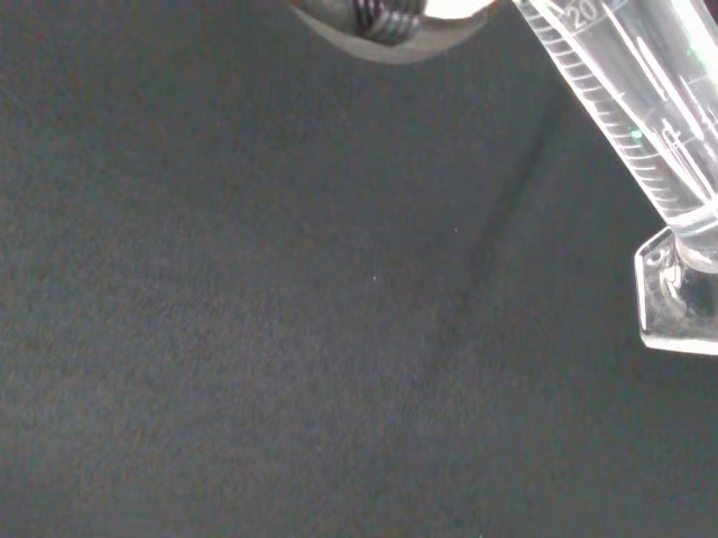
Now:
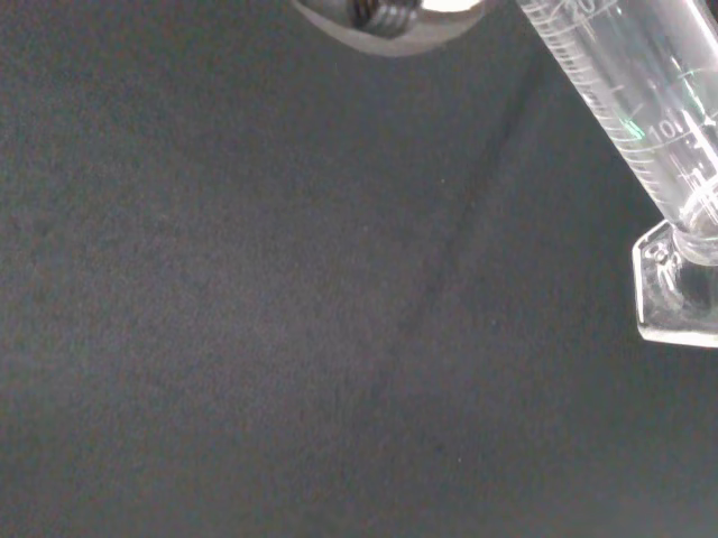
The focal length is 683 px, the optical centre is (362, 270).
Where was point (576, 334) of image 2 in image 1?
[606, 398]
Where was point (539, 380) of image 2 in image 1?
[567, 449]
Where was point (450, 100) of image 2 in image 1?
[462, 146]
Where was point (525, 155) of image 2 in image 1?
[544, 203]
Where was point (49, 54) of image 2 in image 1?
[54, 98]
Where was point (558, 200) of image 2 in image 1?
[581, 251]
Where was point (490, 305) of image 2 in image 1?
[511, 363]
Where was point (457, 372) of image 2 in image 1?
[475, 437]
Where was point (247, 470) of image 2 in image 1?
out of view
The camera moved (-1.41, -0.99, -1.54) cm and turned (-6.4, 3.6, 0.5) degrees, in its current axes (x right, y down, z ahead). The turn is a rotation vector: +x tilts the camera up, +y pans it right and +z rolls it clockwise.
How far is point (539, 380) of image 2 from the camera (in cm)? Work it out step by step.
Same point in image 1: (567, 449)
Lens distortion: small
With the camera's turn undone = (567, 449) rotated by (6.4, -3.6, -0.5) degrees = (518, 366)
Disparity in x = 518 - 539 = -21 px
Pixels from centre = 518 - 362 = 156 px
Depth = (focal length * move right - pixels from centre * move ahead) / disparity = (683 * (-1.41) - 156 * (-1.54)) / (-21) = (-963.03 - (-240.24)) / (-21) = -722.79 / (-21) = 34.4 cm
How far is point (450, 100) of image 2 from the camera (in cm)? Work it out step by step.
Same point in image 1: (462, 146)
Lens distortion: small
With the camera's turn undone = (462, 146) rotated by (6.4, -3.6, -0.5) degrees = (419, 66)
Disparity in y = 66 - 100 = -34 px
Pixels from centre = 66 - 270 = -204 px
Depth = (focal length * move down - pixels from centre * move ahead) / disparity = (683 * (-0.99) - (-204) * (-1.54)) / (-34) = (-676.17 - 314.16) / (-34) = -990.33 / (-34) = 29.1 cm
